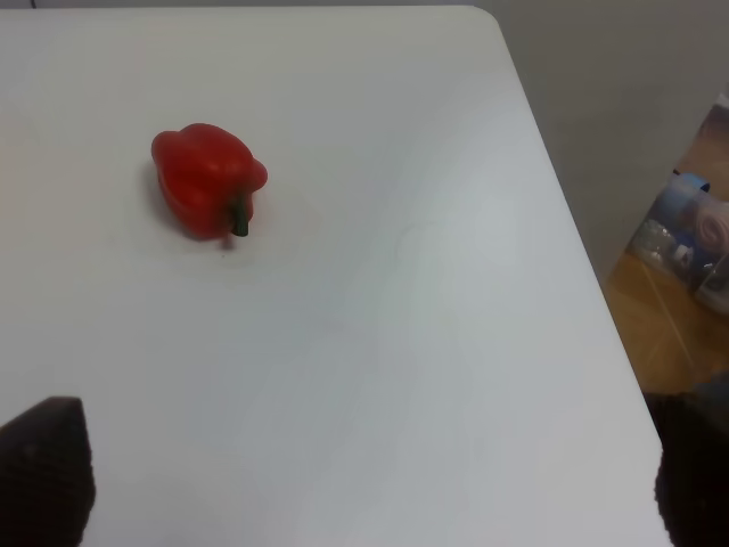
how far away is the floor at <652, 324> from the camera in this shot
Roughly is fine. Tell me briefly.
Its depth is about 129 cm.
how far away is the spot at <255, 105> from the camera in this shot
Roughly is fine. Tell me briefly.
Around 51 cm.
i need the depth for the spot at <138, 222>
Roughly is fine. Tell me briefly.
44 cm from the camera.
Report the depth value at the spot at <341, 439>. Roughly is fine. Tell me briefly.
Its depth is about 35 cm.
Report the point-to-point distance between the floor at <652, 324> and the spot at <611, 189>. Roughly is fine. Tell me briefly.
Around 40 cm.
